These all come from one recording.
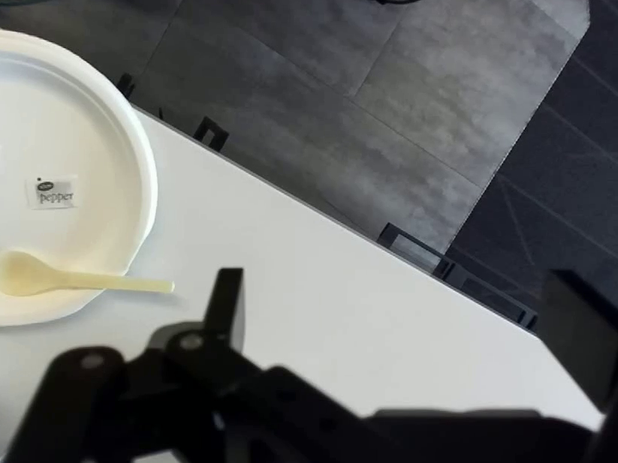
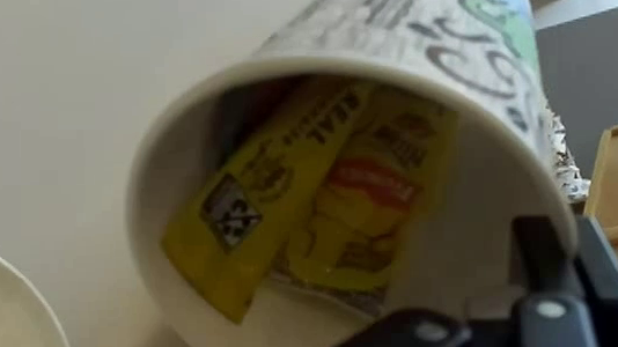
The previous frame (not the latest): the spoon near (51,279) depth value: 0.45 meters
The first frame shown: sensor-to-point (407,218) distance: 1.50 meters
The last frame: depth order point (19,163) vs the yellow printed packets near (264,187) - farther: Point (19,163)
